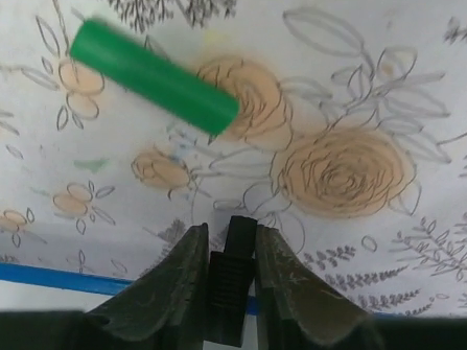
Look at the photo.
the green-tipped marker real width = 0.4 inches
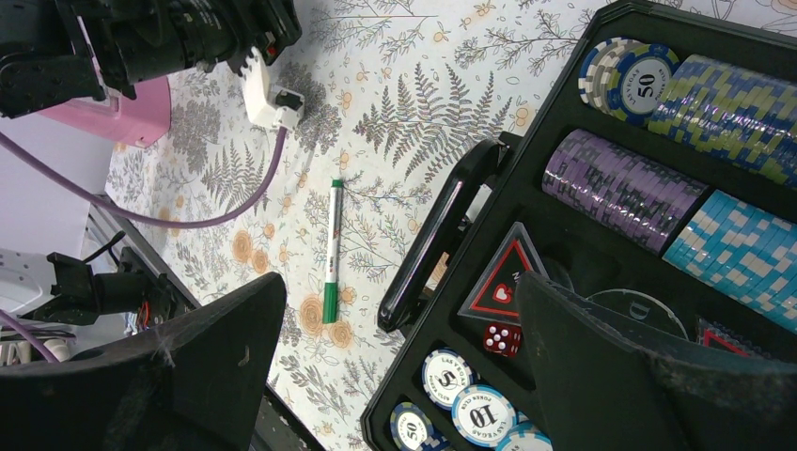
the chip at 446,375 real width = 1.2 inches
